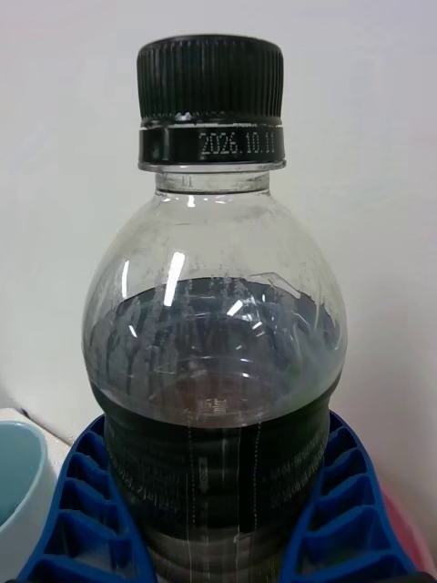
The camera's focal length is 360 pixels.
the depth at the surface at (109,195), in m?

0.281

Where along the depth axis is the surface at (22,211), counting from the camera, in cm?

36.6

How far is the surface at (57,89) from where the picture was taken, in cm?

26.6

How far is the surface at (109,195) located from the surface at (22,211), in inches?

5.7

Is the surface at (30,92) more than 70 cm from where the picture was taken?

no

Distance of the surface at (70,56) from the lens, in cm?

24.6

